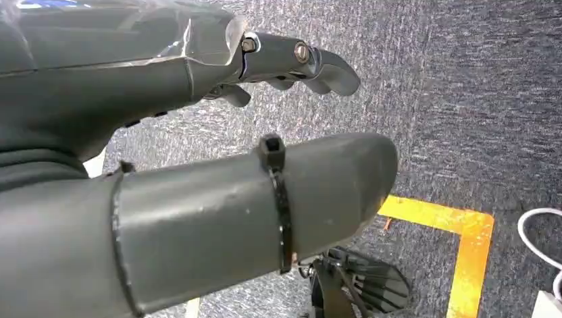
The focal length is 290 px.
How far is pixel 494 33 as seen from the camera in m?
0.524

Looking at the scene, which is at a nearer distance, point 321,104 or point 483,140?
point 483,140

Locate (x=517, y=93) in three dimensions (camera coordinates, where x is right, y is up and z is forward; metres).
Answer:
(0.419, 0.116, 0.500)

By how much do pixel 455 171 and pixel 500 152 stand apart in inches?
3.08

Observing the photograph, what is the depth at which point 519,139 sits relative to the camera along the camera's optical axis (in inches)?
19.49

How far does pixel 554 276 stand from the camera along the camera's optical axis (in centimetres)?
46.0

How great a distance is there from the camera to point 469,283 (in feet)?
1.699

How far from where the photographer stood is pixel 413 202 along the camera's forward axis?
0.575 metres

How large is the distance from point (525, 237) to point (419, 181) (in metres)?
0.190

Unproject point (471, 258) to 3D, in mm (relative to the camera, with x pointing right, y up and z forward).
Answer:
(349, -183, 519)

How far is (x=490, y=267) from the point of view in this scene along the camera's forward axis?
503 millimetres

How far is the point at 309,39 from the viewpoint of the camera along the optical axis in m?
0.719

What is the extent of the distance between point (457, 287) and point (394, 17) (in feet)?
1.839

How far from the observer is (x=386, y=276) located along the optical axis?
1.913 ft

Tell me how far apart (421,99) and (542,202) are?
0.271 meters

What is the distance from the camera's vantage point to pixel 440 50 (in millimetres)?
569

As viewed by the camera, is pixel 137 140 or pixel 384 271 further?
pixel 137 140

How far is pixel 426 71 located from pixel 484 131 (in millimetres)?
160

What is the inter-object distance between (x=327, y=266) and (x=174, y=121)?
0.667 metres

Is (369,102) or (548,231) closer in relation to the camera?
(548,231)

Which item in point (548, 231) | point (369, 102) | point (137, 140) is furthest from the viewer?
point (137, 140)

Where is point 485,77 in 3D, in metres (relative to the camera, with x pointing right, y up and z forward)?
(0.380, 0.151, 0.527)

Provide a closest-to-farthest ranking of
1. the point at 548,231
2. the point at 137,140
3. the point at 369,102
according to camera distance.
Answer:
the point at 548,231
the point at 369,102
the point at 137,140
